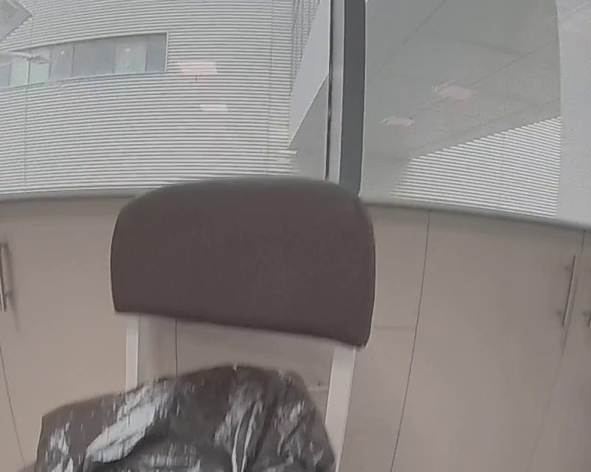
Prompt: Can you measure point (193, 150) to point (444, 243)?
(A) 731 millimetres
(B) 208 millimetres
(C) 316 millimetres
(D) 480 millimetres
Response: A

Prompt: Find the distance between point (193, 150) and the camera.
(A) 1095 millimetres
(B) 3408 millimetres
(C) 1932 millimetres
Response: A

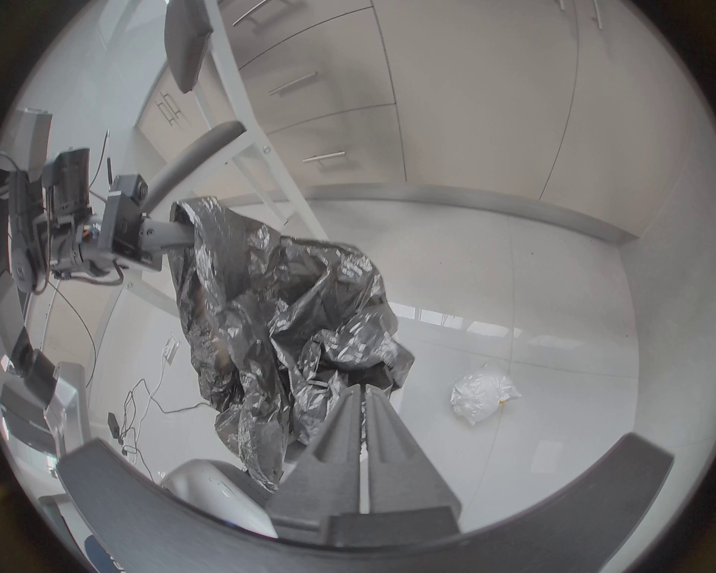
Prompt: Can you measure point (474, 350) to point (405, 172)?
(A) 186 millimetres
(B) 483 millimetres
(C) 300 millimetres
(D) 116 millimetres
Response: B

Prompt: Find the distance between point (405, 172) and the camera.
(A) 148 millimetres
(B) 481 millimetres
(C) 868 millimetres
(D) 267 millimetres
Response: B

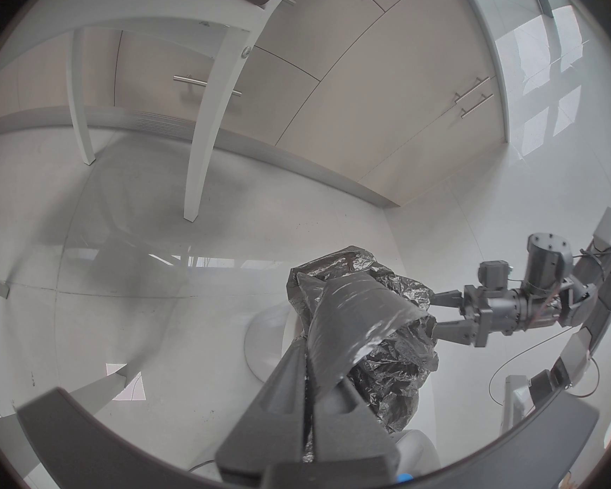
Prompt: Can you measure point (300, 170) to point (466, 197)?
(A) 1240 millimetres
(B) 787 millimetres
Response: B

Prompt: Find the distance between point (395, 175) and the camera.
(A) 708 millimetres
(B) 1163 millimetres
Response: A

